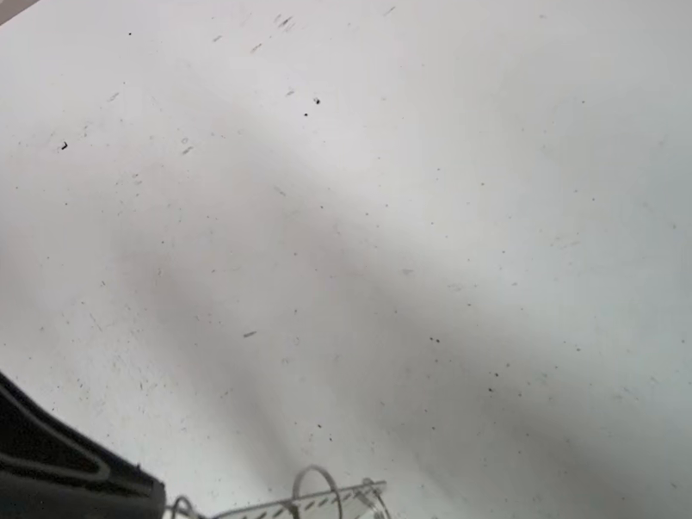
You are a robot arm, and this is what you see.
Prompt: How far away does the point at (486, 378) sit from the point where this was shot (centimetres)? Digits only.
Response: 35.8

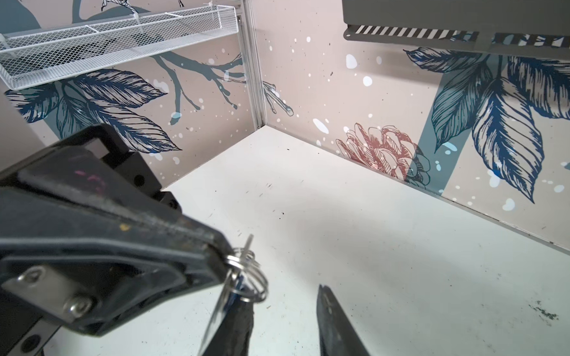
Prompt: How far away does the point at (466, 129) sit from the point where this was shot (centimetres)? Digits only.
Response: 45.2

